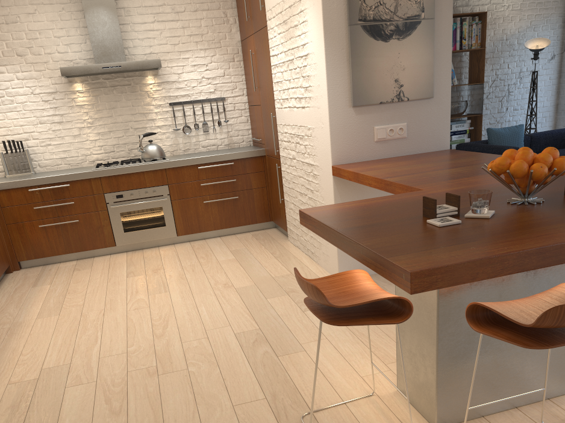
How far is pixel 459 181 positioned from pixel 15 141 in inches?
195

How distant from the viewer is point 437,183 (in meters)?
2.93

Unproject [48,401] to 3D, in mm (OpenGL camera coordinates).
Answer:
(-1306, -1042, -2788)

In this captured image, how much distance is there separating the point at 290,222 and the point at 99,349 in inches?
102

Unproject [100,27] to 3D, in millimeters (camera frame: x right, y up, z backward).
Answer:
(-1825, 1803, -5767)

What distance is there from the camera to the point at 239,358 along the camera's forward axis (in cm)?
306

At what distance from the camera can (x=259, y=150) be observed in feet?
20.0

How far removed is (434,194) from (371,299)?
87 centimetres

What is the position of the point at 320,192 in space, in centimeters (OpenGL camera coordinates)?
(31, 15, -443)

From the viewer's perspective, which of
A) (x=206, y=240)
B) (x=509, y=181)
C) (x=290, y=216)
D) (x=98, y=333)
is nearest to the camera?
(x=509, y=181)

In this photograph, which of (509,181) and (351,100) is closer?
(509,181)

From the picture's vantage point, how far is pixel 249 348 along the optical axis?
319 centimetres

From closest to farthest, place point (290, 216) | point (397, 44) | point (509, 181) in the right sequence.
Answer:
point (509, 181) < point (397, 44) < point (290, 216)

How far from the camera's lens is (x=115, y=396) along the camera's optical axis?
276cm

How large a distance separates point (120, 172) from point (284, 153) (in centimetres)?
176

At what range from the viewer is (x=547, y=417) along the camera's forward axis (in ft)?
7.23

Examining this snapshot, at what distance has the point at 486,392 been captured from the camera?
7.31 feet

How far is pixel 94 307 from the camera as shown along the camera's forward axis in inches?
166

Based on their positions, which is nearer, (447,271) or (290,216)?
(447,271)

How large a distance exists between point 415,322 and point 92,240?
438 centimetres

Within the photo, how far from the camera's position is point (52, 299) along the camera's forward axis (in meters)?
4.53

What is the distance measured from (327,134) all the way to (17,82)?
3.70 metres

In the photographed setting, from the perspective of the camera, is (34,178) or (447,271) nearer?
(447,271)
